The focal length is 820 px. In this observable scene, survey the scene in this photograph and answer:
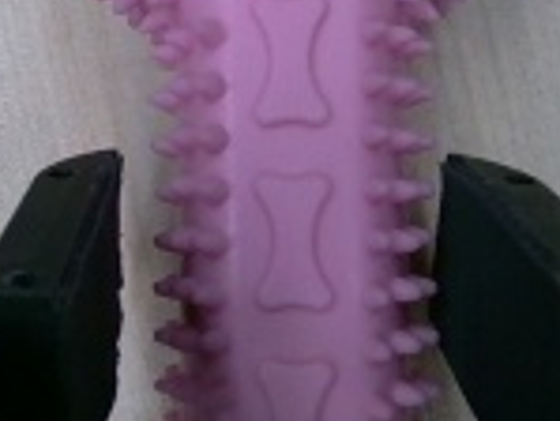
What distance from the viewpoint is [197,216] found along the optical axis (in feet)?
0.262

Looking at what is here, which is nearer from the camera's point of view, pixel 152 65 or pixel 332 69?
pixel 332 69

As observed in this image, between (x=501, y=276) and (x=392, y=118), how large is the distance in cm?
1.8

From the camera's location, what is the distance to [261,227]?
3.10 inches

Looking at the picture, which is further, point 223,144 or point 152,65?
point 152,65

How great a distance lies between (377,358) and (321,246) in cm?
1.2

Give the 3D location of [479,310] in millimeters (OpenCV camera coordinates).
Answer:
(20, 10, 85)

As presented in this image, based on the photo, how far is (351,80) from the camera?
0.080 metres

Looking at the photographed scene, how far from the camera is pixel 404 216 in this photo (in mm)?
83

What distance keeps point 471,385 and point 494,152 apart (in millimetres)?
45

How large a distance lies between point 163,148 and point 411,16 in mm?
29

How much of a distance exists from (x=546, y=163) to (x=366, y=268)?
2.14 inches

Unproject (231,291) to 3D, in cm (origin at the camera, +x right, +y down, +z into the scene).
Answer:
(-0.5, 0.8, 7.9)

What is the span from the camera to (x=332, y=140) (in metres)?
0.079

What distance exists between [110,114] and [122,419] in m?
0.045

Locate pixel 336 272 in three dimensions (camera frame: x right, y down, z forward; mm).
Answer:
(5, 6, 79)

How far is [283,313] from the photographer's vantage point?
0.079 metres

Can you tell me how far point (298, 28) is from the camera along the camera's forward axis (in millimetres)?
79

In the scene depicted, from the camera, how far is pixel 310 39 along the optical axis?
7.9 cm

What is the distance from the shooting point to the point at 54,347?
6.9 centimetres
